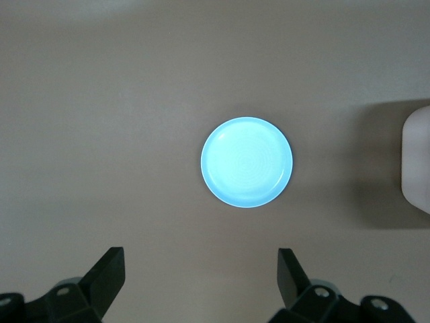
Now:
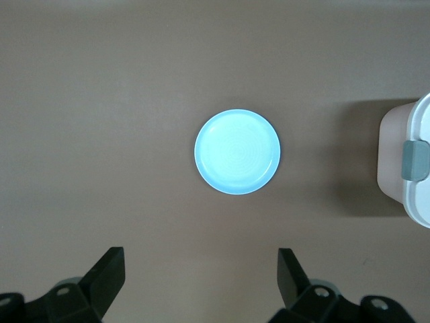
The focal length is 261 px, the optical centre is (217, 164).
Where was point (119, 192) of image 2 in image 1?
[125, 207]
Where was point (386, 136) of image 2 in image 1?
[411, 140]
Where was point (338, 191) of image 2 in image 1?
[358, 201]
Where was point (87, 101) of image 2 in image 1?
[90, 114]
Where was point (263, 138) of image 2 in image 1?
[274, 146]
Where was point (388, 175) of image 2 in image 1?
[415, 183]
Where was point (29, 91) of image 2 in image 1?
[33, 106]
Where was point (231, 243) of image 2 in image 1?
[242, 259]
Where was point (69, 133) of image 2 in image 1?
[73, 147]
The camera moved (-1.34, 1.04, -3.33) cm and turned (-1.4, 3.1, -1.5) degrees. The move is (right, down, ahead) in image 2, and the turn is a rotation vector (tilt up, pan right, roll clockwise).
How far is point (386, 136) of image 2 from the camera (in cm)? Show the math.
In image 1: (411, 140)
Lens distortion: small
Corrected for the turn = (411, 140) rotated by (1.4, -3.1, 1.5) degrees = (391, 139)
Disparity in x = 391 - 386 = 5 px, too small to triangulate
Estimated depth ~ 51.7 cm
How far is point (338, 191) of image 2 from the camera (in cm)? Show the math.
In image 1: (358, 201)
Lens distortion: small
Corrected for the turn = (358, 201) rotated by (1.4, -3.1, 1.5) degrees = (339, 197)
Disparity in y = 197 - 191 = 6 px, too small to triangulate
Estimated depth ~ 58.4 cm
